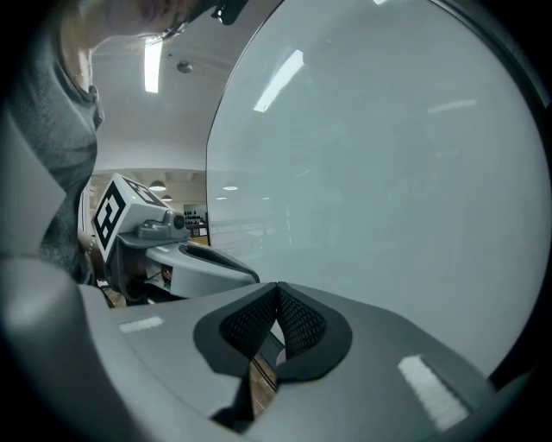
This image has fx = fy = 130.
closest to cam between the point at 188,139 and the point at 189,113?
Answer: the point at 189,113
How far is the point at 168,278 from me, looking through this camera?
Answer: 99 mm
Could you estimate how far the point at 174,236 is from the camera?
Answer: 139 mm
what is distance between the point at 189,113 and the point at 188,139
Answer: 606 mm
i need the depth for the point at 195,280
Answer: 96 mm
Depth to the point at 246,274, please.
Answer: 116 mm
